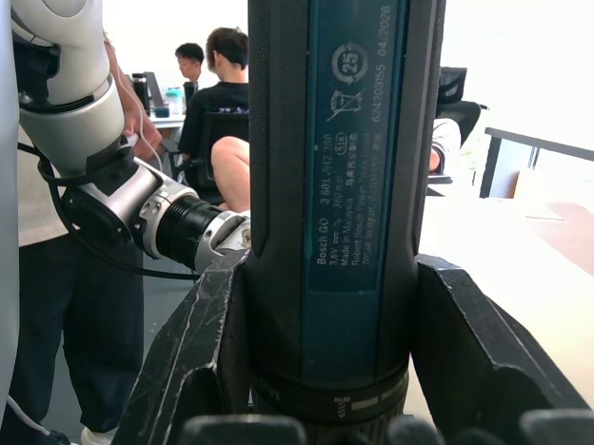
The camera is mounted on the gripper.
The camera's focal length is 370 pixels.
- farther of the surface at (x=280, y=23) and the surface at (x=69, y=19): the surface at (x=69, y=19)
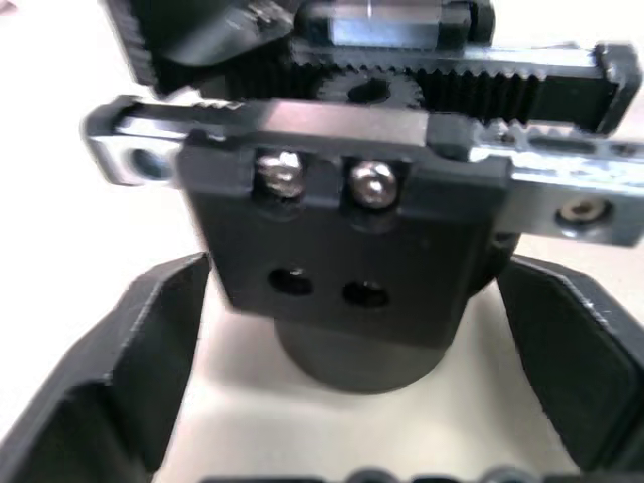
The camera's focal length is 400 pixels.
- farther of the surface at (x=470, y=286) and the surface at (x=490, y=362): the surface at (x=490, y=362)
